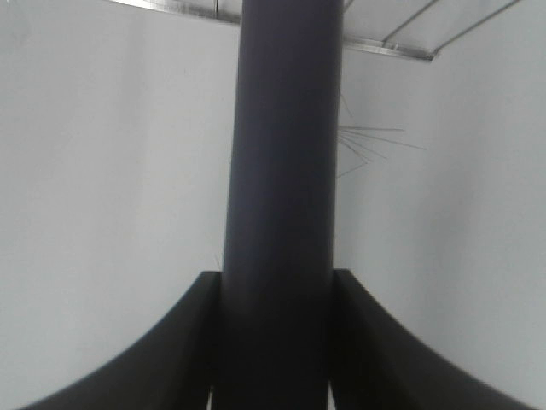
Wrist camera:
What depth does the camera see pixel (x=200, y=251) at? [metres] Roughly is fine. 0.28
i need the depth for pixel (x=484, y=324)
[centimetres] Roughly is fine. 31
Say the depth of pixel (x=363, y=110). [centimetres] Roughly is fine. 29
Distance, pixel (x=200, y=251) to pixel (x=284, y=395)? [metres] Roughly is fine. 0.19
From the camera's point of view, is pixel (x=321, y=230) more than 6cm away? yes
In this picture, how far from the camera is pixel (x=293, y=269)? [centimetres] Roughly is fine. 10
